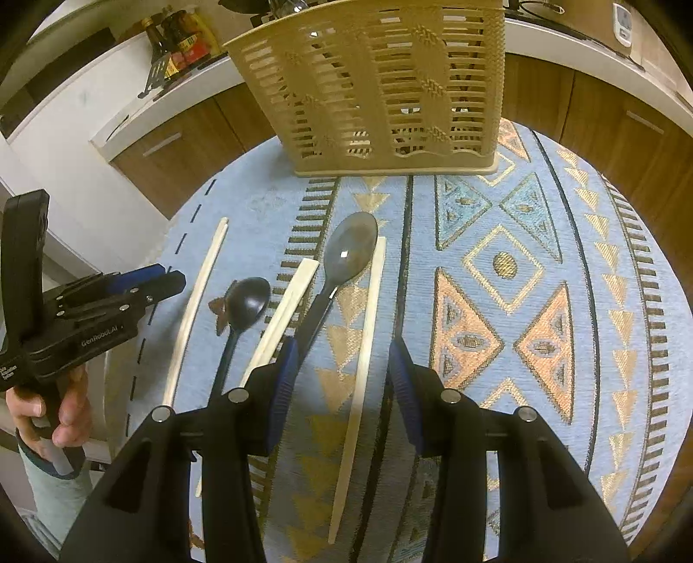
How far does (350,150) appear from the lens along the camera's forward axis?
195 millimetres

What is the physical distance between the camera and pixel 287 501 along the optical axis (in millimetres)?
116

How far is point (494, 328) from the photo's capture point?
13.2cm

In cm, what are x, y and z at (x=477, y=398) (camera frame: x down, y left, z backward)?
(6.2, -7.0, -11.9)

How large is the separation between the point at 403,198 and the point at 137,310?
0.206 meters

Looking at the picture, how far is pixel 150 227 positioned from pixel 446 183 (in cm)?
78.0

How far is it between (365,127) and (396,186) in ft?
0.171

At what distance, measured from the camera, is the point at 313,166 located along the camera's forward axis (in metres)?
0.222

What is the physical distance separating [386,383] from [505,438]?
8.1cm

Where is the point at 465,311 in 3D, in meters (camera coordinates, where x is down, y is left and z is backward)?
(0.017, -0.069, -0.142)

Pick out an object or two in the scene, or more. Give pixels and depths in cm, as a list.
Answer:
- cloth (541,282): 13.4 cm
- steel spoon (348,256): 17.2 cm
- tan slotted utensil basket (372,87): 13.8 cm
- black spoon (246,303): 17.9 cm

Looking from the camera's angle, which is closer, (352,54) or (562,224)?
(352,54)

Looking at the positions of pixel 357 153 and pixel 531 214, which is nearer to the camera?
pixel 531 214

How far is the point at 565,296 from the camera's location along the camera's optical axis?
124mm

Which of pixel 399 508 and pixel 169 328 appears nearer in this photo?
pixel 399 508

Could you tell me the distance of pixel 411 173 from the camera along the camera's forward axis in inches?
7.78

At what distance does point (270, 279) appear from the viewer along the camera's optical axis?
190 mm

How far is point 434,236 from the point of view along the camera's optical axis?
16.9 cm
